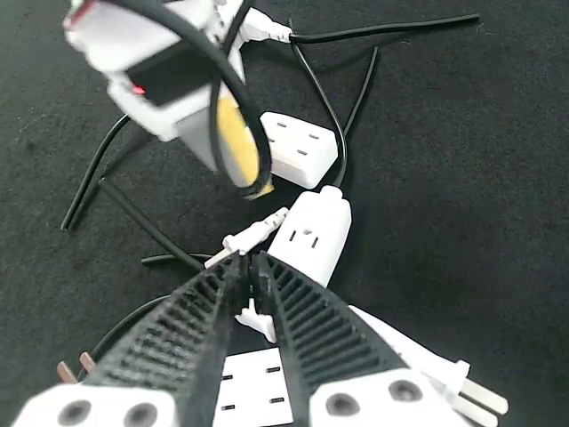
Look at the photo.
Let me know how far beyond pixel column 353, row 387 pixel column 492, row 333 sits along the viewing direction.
Estimated 10.6 cm.
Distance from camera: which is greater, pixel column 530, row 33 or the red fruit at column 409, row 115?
I don't see a red fruit.
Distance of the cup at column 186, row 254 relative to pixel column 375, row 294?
I don't see any cup in this image.
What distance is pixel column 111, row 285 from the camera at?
Roughly 22.0 cm.
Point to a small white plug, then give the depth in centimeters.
column 256, row 235, 20.8 cm
